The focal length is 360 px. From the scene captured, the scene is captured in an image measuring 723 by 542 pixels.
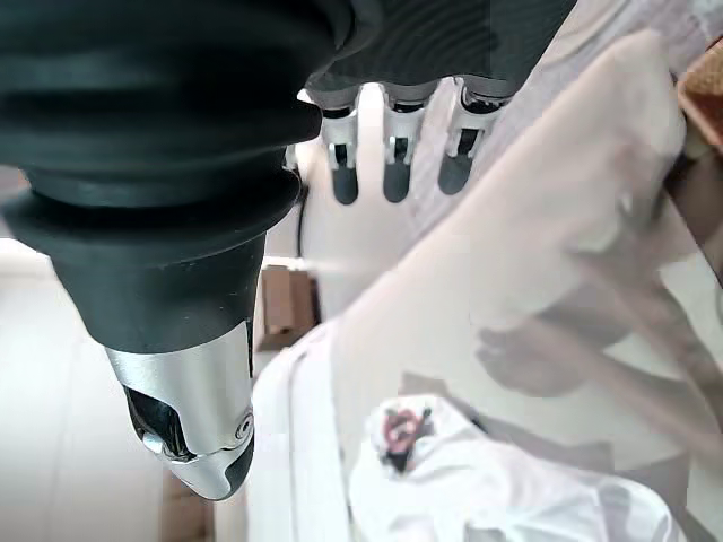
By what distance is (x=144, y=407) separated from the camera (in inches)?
2.61

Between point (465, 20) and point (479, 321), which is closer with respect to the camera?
point (465, 20)

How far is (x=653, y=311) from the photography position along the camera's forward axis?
12.32 inches

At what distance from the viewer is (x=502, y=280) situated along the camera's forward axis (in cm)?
40.4

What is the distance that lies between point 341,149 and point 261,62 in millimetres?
113

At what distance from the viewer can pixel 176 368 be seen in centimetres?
6.3

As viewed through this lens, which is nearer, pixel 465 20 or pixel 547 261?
pixel 465 20

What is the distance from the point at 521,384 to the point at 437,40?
34.5 centimetres

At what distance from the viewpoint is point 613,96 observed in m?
0.364

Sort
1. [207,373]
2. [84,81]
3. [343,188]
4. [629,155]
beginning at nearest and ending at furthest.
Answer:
[84,81], [207,373], [343,188], [629,155]

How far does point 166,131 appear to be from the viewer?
0.045 m

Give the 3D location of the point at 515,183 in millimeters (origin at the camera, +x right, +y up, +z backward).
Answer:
(194, 119, -411)

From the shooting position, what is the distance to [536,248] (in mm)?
383

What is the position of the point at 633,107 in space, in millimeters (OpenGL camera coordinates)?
(285, 179, -355)

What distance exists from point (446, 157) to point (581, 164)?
28.3cm

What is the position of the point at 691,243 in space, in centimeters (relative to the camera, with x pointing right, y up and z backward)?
(30.2, 3.8, -31.2)

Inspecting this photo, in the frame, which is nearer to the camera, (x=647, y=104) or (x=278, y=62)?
(x=278, y=62)

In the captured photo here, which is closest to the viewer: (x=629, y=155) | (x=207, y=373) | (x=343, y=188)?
(x=207, y=373)

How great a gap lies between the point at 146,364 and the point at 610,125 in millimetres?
456

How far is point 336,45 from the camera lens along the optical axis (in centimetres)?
6.7

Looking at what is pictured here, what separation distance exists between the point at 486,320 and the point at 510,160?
0.189 m

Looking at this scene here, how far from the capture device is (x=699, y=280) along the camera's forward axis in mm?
304

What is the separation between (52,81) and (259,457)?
1003 mm
